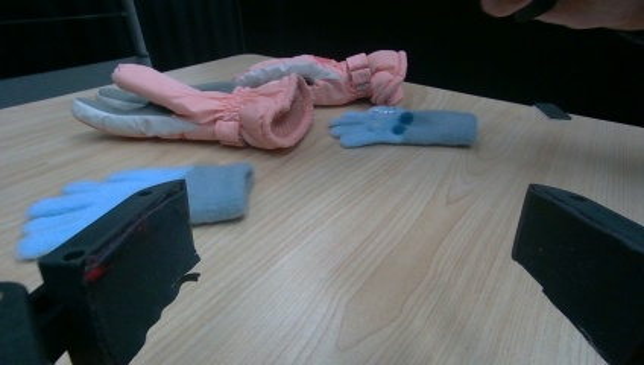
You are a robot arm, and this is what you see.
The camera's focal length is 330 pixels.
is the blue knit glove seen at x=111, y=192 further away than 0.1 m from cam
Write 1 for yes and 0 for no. 1
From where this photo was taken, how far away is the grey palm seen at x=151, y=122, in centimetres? The camera is 28.5 cm from the grey palm seen at x=151, y=122.
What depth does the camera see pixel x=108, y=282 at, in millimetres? About 61 mm from the camera.
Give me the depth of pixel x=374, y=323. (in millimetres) I'd estimate 146 mm.
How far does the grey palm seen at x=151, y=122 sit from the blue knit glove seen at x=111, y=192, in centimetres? It comes to 8.8 cm.
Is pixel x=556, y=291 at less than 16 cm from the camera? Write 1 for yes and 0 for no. 1
